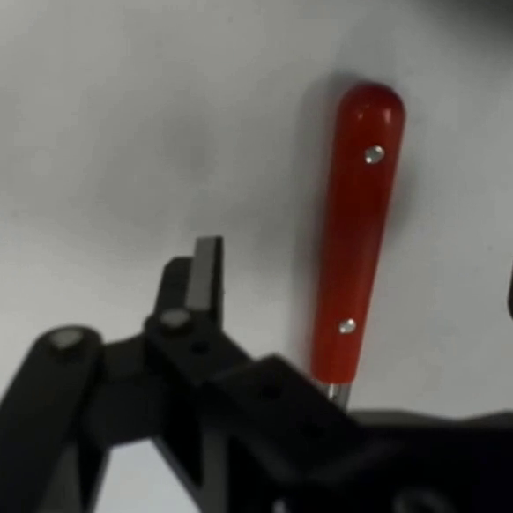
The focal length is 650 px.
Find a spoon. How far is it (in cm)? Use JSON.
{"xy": [357, 231], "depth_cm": 17.5}
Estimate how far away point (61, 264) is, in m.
0.17
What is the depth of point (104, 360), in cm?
11.7
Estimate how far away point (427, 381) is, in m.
0.21
